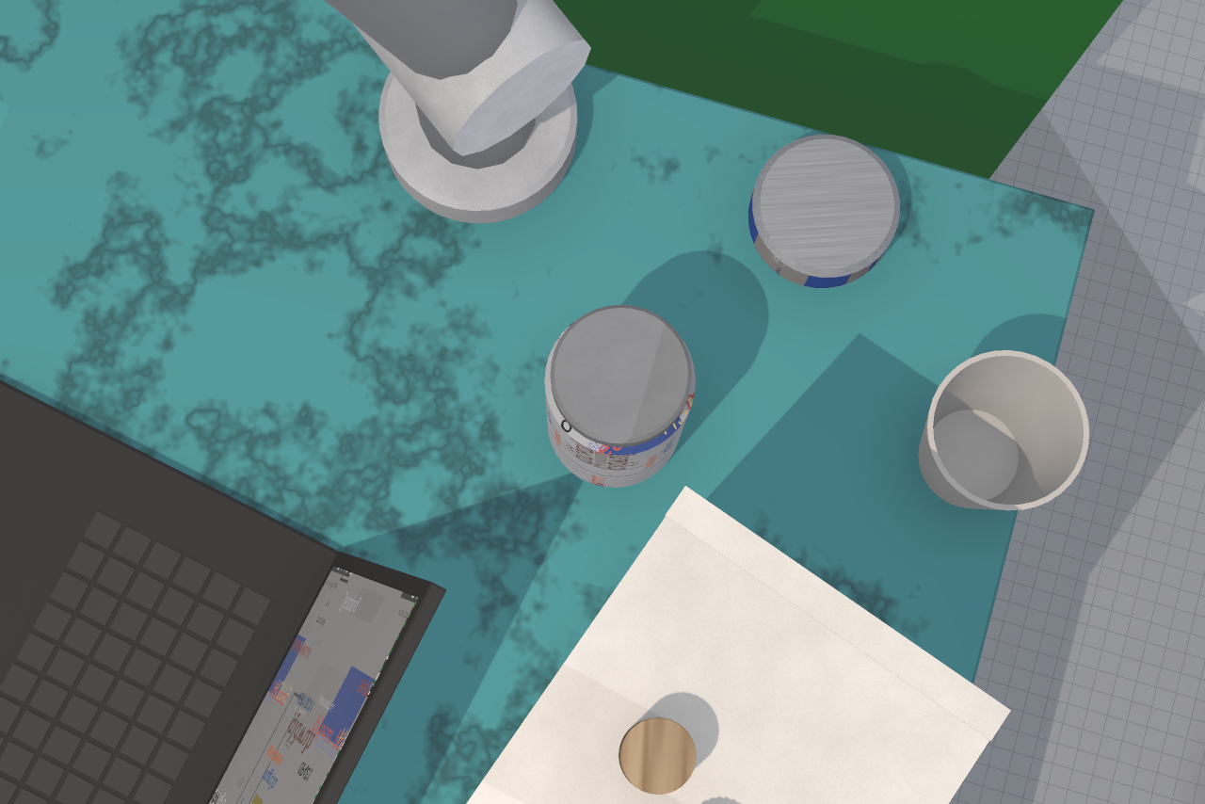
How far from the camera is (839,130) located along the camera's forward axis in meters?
1.718

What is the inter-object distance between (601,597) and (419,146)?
278mm

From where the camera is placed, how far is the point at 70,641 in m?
1.072

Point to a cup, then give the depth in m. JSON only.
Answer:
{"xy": [1004, 433], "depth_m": 1.111}

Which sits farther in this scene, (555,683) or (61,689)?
(61,689)

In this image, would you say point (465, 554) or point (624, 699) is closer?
point (624, 699)

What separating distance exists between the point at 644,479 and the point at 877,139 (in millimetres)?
711

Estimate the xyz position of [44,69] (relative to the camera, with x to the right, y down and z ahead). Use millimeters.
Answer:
(-331, -198, 1143)

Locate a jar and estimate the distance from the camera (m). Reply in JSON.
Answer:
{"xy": [618, 394], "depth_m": 0.960}

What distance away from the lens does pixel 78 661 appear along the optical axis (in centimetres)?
107.0

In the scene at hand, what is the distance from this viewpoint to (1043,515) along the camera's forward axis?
69.05 inches

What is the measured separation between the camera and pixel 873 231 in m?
1.099

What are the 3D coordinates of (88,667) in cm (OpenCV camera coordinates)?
(-28.6, 14.7, 107.1)

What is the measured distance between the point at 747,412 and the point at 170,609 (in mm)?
346

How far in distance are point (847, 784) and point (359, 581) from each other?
1.078 feet

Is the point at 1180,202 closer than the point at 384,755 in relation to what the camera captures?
No

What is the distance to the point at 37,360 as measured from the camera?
111.3cm

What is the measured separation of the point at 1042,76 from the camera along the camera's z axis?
4.837ft

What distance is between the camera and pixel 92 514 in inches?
42.74
